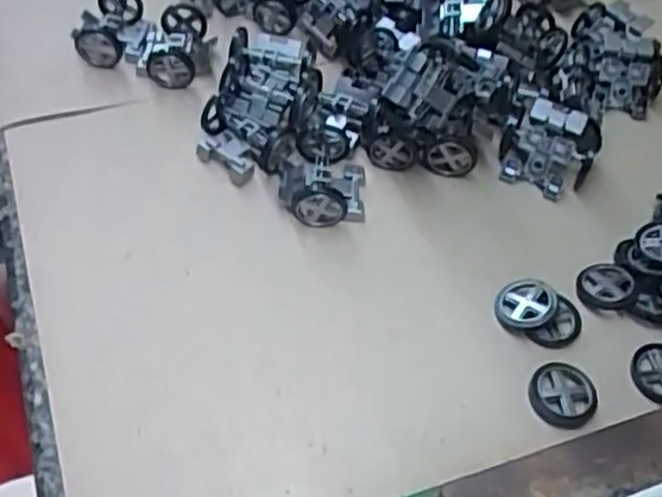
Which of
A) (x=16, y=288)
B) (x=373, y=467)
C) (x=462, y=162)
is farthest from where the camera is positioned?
(x=462, y=162)

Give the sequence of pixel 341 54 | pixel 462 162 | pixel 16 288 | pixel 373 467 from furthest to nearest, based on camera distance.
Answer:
1. pixel 341 54
2. pixel 462 162
3. pixel 16 288
4. pixel 373 467

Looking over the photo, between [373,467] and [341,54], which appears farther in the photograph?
[341,54]

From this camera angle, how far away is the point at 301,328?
14.02 inches

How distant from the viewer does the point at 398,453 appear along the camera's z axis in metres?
0.327

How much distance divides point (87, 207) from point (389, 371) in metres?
0.172

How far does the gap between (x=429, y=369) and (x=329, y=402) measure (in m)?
0.048

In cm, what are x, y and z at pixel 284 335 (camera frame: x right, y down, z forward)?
(-2.1, 3.9, 35.4)

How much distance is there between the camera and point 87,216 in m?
0.387

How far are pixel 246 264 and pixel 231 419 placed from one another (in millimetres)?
76

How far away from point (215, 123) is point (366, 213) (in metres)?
0.097

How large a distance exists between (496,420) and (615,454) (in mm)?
58

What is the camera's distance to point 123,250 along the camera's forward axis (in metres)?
0.377

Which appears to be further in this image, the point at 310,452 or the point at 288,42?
the point at 288,42

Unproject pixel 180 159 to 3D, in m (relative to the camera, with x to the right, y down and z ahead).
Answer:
(-0.080, -0.047, 0.407)

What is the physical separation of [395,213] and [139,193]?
5.21 inches

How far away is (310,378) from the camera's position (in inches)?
13.53

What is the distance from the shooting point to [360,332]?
35.7 centimetres

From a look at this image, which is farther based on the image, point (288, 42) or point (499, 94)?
point (288, 42)

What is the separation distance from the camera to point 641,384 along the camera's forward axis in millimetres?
351

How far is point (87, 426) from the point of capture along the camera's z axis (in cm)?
32.1

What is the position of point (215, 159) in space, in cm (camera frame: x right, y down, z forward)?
(-6.1, -4.7, 40.7)

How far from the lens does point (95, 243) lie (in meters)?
0.378
